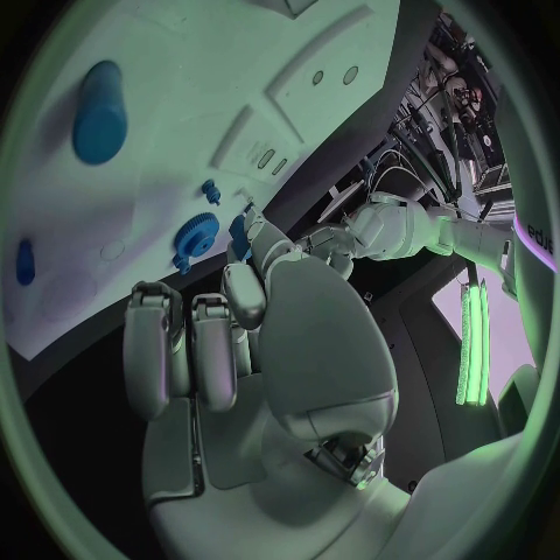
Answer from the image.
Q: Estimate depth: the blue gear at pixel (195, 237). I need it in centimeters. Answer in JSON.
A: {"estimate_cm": 16.3}
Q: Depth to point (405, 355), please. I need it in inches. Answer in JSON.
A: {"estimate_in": 55.3}
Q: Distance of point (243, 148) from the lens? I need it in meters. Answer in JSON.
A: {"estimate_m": 0.116}
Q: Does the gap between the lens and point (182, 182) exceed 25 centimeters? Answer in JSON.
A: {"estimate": false}
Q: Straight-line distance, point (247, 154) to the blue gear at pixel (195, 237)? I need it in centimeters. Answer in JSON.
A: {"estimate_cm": 9.2}
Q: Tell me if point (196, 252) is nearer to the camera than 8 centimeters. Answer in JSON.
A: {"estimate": false}
